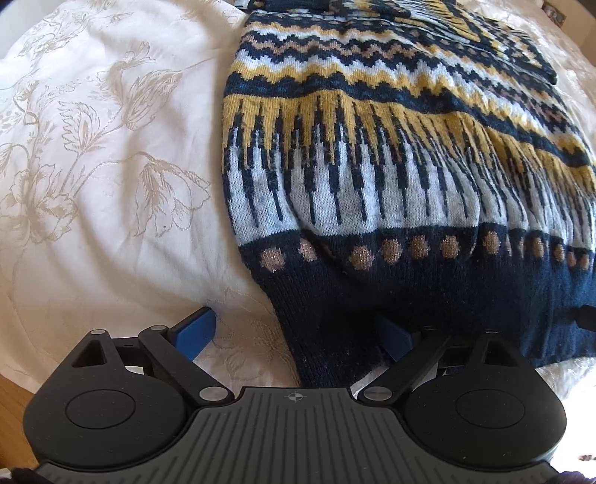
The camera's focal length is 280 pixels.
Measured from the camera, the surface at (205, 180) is 124 mm away.
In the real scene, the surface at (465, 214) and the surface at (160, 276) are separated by 149 mm, point to point.
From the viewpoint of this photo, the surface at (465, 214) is 116 mm away.
